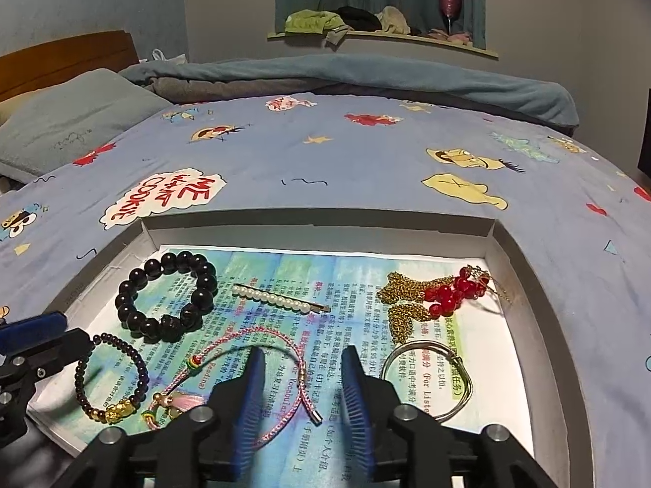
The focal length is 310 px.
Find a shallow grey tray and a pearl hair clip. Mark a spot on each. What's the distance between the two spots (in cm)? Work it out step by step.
Shallow grey tray: at (547, 304), depth: about 11.5 cm
Pearl hair clip: at (279, 299), depth: about 18.7 cm
Gap in the image plane: about 13.6 cm
Depth gap = 18.7 - 11.5 = 7.2 cm
Total distance = sqrt(gap in the image plane^2 + depth gap^2) = sqrt(13.6^2 + 7.2^2) = 15.4 cm
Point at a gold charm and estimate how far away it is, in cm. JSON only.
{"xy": [115, 379], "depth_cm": 15.1}
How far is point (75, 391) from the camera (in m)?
0.142
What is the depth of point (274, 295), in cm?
18.9
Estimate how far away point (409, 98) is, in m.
0.841
